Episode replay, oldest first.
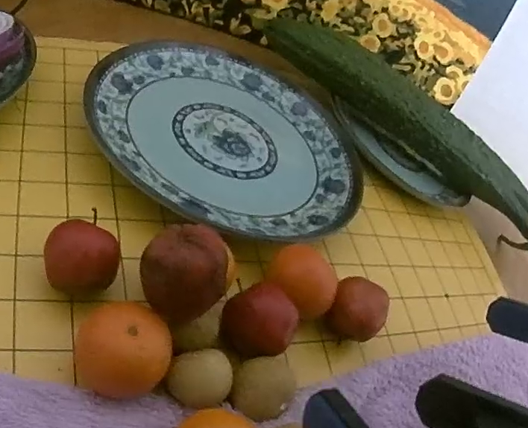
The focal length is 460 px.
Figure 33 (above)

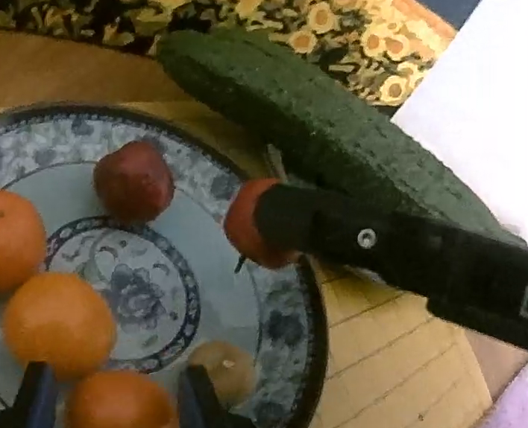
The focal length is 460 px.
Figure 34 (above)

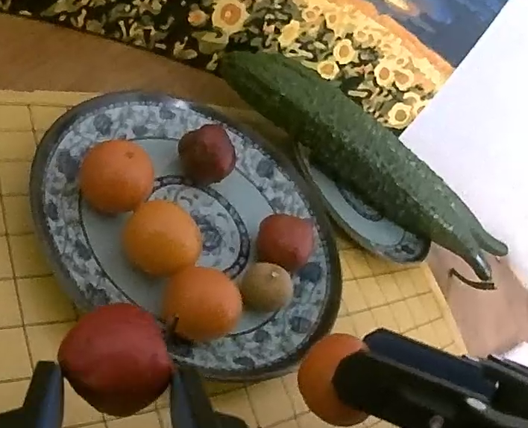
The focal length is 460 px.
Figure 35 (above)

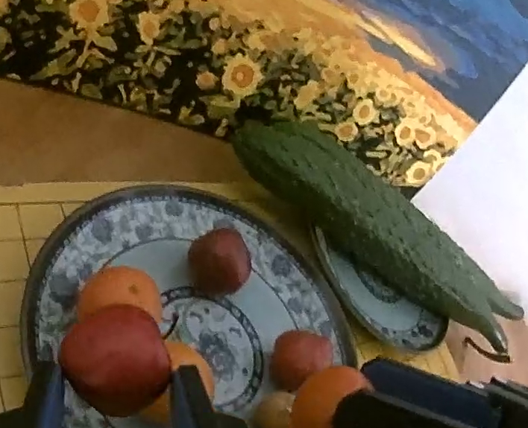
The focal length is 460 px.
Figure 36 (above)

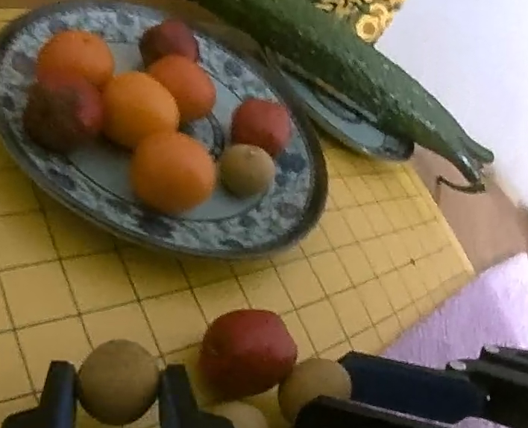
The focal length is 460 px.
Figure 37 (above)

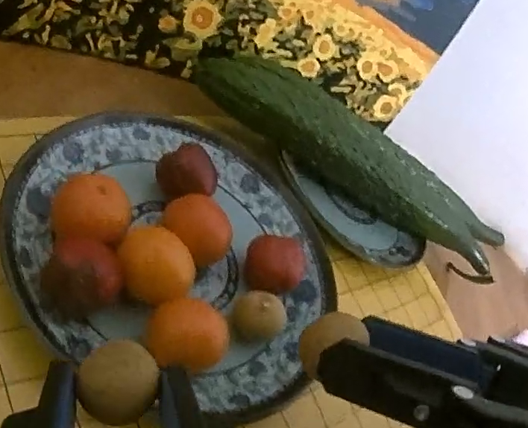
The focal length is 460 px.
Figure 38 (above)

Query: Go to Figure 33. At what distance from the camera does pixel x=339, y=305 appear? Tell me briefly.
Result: Somewhere near 20.9 cm.
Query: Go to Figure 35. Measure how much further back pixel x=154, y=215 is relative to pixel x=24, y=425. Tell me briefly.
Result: Pixel x=154, y=215 sits 11.2 cm further back.
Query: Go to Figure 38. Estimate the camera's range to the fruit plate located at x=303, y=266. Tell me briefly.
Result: Roughly 23.2 cm.
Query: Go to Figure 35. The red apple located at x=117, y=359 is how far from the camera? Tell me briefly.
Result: It's roughly 10.4 cm from the lens.
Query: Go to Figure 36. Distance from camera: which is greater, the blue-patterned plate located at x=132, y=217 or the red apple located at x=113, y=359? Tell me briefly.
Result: The blue-patterned plate is further.
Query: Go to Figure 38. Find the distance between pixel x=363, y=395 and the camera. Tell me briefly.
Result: 13.5 cm from the camera.
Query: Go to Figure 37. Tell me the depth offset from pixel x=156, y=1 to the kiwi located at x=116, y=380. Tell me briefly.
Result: About -21.6 cm.
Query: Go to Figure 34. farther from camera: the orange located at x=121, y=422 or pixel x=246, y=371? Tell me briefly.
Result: Pixel x=246, y=371, it's more distant.
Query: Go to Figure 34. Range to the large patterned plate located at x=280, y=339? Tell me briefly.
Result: 18.7 cm from the camera.
